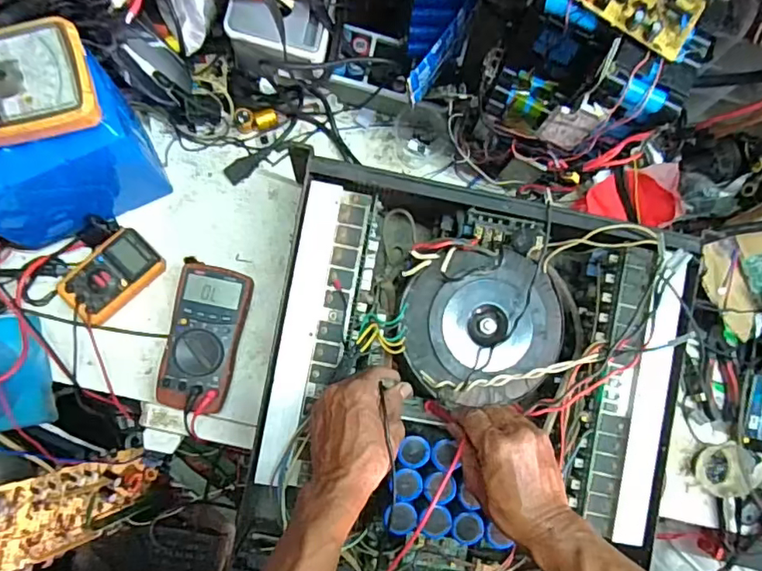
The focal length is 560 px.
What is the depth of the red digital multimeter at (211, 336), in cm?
66.0
